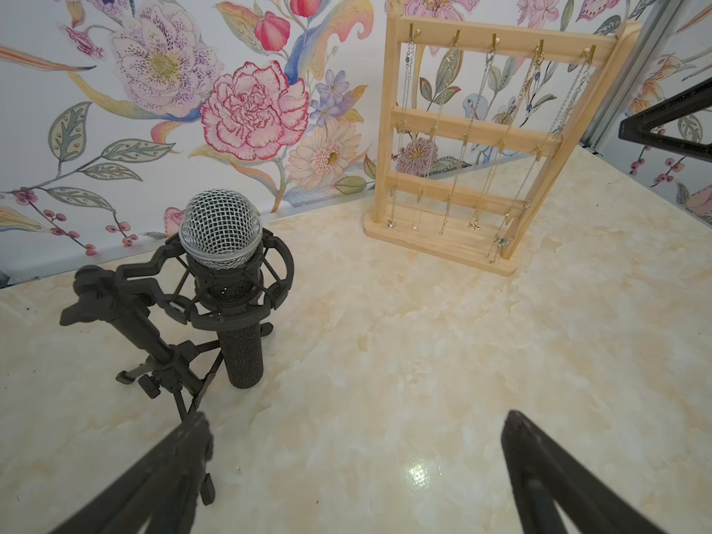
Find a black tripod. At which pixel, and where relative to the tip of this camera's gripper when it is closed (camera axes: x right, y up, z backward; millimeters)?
[168,367], offset (-166, -34, -172)

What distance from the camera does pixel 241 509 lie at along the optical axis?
0.920ft

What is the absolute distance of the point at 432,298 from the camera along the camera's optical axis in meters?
0.42

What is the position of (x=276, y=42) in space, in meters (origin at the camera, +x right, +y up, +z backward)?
(-0.103, 0.272, -0.382)

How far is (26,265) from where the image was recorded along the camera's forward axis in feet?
1.56

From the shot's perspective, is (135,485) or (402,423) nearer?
(135,485)

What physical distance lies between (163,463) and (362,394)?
287 millimetres

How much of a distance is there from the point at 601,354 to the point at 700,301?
0.639ft

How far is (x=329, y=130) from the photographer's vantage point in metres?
0.48

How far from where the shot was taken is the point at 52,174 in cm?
40.6

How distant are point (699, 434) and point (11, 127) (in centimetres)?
84.1

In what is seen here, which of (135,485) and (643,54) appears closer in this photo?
(135,485)

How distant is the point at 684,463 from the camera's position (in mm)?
301

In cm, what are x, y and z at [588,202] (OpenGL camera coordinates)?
(43.2, 11.3, -55.0)

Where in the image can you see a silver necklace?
[582, 82]

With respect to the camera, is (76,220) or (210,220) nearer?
(210,220)

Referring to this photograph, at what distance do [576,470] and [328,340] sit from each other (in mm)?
326

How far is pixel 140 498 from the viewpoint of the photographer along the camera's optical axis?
0.07m

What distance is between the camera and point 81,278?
19.0 centimetres
